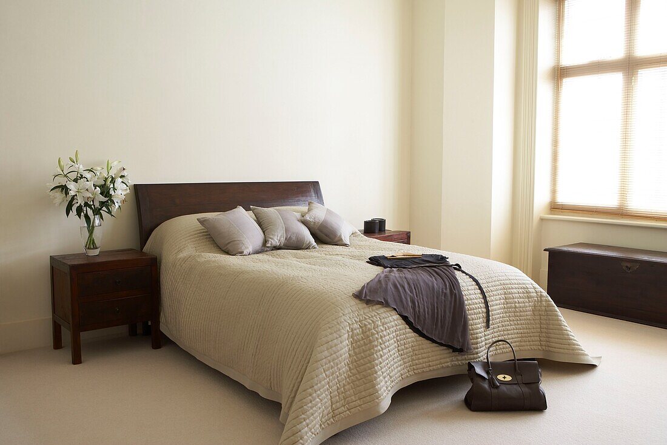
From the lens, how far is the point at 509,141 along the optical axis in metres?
5.30

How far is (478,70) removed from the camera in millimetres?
5094

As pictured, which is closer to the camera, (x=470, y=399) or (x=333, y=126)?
(x=470, y=399)

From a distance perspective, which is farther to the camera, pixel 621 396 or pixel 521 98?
pixel 521 98

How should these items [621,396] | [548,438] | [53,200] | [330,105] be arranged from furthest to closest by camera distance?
[330,105]
[53,200]
[621,396]
[548,438]

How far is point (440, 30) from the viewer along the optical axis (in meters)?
5.16

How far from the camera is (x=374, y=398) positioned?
7.80ft

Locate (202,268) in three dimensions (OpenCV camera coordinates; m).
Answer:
(-0.75, 0.26, 3.21)

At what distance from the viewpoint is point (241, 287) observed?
288cm

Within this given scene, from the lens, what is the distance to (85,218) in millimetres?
3434

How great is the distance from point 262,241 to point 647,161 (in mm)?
3324

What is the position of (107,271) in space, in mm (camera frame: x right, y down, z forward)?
(-1320, 283, 3275)

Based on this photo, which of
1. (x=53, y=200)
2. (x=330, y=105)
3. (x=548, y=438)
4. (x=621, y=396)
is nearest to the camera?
(x=548, y=438)

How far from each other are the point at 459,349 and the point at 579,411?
1.96 ft

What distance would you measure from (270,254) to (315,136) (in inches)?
62.7

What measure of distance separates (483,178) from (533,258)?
3.06 feet

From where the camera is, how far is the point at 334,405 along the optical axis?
2277mm

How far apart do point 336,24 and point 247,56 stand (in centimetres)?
99

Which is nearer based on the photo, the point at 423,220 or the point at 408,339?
the point at 408,339

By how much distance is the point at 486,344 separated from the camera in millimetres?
2883

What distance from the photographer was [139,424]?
2477mm

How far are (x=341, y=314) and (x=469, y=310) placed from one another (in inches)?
31.0

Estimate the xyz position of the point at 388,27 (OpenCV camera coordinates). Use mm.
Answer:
(515, -1827, 5273)
